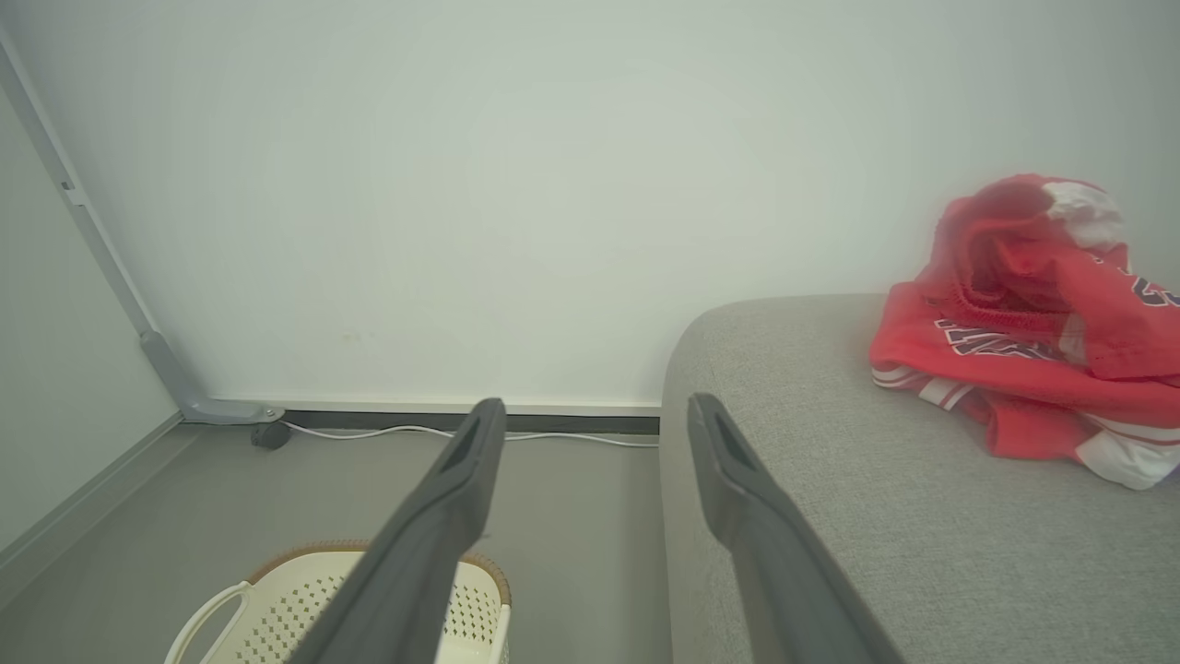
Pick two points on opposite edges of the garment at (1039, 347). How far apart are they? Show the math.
True span ~ 16.8 cm
Endpoints: (1013, 456), (1080, 182)
Apparent span = sqrt((1080 - 1013)**2 + (456 - 182)**2) = 282 px
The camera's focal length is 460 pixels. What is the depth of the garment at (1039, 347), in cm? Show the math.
Depth = focal length * true span / apparent span = 460 * 16.8 / 282 = 27.4 cm
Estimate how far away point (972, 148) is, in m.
0.574
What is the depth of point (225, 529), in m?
0.733
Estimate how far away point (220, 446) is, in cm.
91.9
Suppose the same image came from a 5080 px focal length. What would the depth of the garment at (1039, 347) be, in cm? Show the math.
Depth = focal length * true span / apparent span = 5080 * 16.8 / 282 = 302.6 cm
